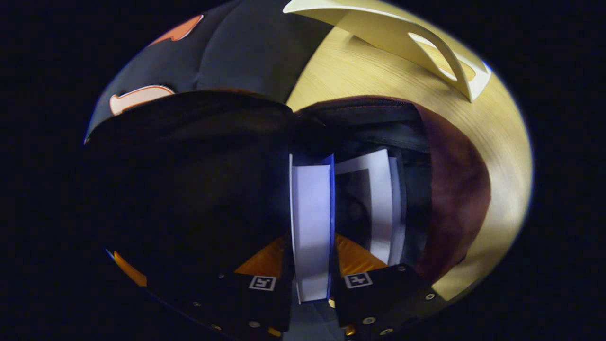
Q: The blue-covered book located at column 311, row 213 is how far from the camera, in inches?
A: 4.7 inches
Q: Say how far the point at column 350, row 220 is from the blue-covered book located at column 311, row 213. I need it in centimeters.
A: 9.3 centimeters
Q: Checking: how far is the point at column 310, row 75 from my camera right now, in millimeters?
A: 364 millimeters
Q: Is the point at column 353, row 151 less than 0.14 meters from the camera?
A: no
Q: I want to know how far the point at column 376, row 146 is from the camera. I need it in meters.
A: 0.164 meters
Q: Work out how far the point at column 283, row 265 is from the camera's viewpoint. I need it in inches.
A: 3.4 inches
